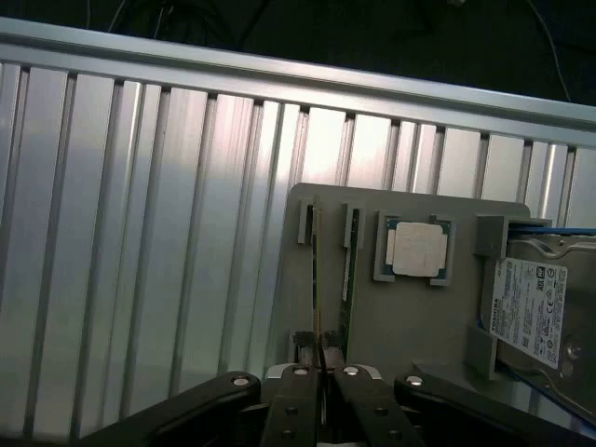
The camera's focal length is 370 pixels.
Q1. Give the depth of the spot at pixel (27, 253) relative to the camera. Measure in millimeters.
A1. 309 mm

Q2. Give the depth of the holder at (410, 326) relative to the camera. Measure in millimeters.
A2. 309 mm

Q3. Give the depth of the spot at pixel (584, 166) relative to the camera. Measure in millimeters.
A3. 322 mm

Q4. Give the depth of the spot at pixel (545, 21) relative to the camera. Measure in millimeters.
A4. 1187 mm

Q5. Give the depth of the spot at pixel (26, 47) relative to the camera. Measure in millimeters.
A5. 309 mm

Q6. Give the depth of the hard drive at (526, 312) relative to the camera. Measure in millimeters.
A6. 246 mm

